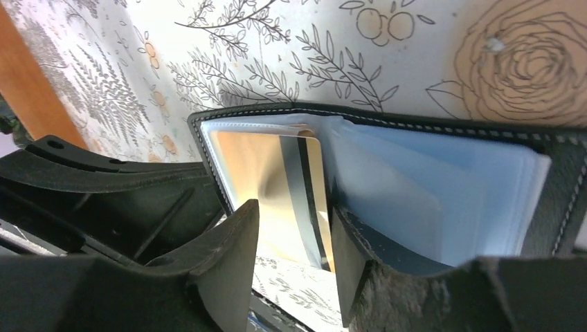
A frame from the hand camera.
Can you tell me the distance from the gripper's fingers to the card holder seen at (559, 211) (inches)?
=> 3.9 inches
